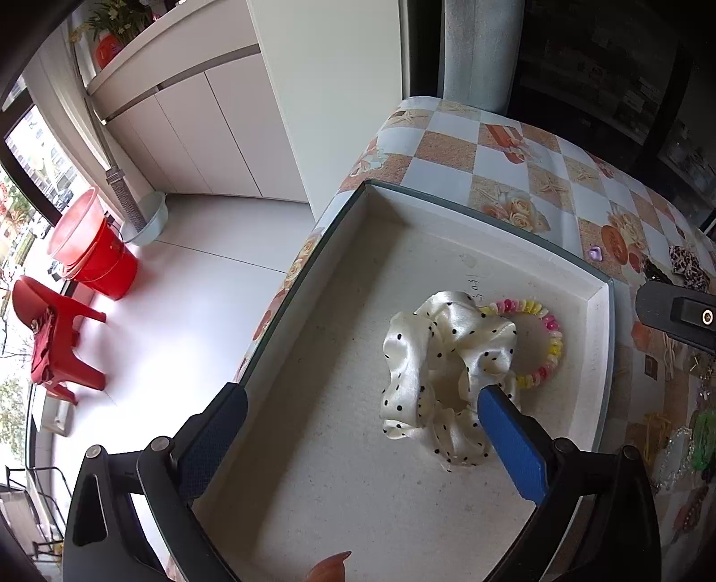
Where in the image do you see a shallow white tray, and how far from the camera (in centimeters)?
[440,250], 20.0 centimeters

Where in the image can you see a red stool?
(58, 340)

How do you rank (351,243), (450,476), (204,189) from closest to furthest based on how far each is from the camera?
1. (450,476)
2. (351,243)
3. (204,189)

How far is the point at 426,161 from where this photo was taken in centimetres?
25.3

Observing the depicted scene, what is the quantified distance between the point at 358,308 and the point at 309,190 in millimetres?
582

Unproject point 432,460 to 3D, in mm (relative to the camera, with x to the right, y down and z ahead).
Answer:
(42, 91, 141)

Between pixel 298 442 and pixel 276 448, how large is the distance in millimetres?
15

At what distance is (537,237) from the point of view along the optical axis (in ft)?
0.544

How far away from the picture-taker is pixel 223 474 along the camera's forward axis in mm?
135

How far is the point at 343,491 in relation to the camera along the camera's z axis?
0.448 feet

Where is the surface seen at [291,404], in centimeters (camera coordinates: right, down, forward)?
(-4.3, 6.1, 16.1)

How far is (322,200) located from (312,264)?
586 millimetres

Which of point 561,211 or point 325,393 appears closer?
point 325,393

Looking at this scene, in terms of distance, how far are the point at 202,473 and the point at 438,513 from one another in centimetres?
13.5

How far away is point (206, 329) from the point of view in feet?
2.778

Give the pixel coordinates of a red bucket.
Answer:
[93,255]

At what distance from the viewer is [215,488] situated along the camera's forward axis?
12.9cm

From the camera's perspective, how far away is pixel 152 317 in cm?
89.2

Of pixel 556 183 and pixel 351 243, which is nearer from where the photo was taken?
pixel 351 243

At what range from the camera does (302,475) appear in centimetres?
14.2
